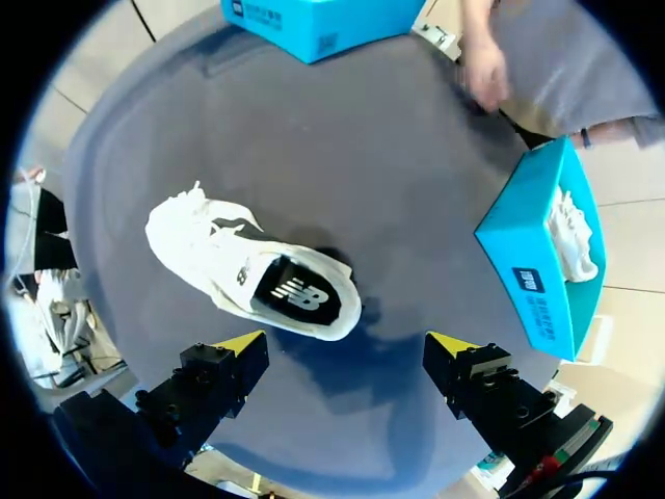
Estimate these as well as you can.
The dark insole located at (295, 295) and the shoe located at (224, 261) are 3.6 in apart.
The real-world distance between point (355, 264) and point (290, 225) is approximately 3.9 in.
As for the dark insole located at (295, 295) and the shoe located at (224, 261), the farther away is the dark insole.
